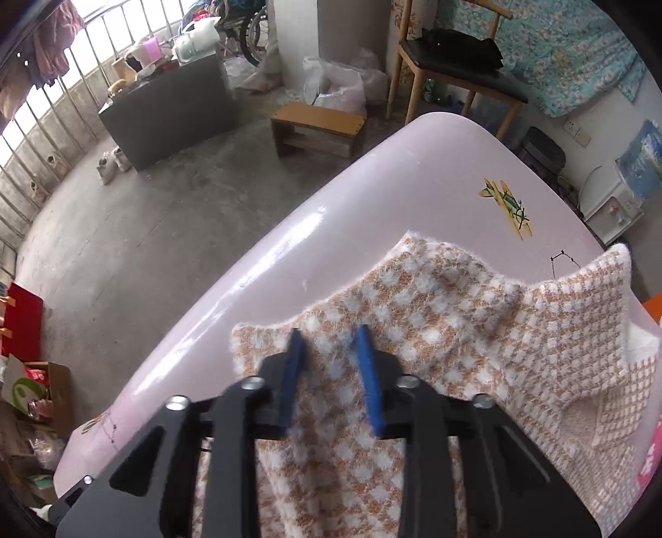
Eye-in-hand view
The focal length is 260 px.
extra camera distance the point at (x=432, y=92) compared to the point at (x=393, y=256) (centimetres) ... 93.2
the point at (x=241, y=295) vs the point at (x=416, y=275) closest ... point at (x=416, y=275)
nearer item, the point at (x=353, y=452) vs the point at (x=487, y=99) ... point at (x=353, y=452)
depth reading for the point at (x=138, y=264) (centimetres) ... 72.5
